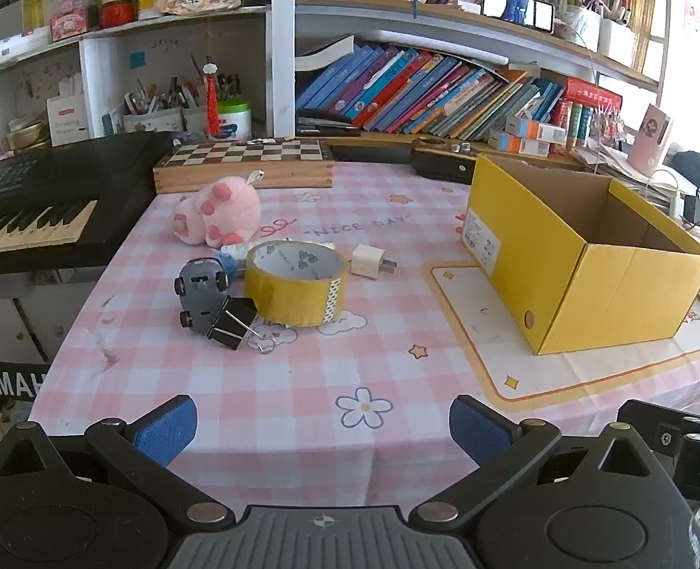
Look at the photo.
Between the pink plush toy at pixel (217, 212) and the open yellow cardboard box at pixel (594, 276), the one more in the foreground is the open yellow cardboard box.
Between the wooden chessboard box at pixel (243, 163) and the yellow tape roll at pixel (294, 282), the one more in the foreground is the yellow tape roll.
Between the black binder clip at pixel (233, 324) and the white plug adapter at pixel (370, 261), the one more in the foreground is the black binder clip.
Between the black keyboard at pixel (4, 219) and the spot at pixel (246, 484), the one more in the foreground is the spot at pixel (246, 484).
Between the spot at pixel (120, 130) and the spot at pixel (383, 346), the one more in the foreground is the spot at pixel (383, 346).
